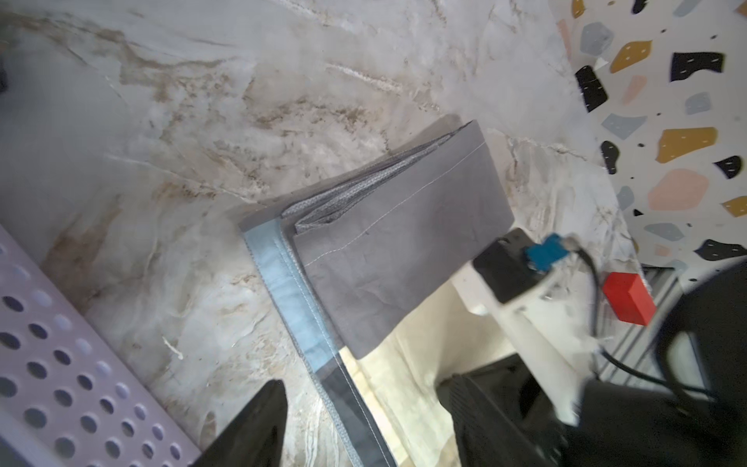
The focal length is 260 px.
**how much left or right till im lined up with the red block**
0.308 metres to the right

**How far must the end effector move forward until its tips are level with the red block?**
0.189 metres

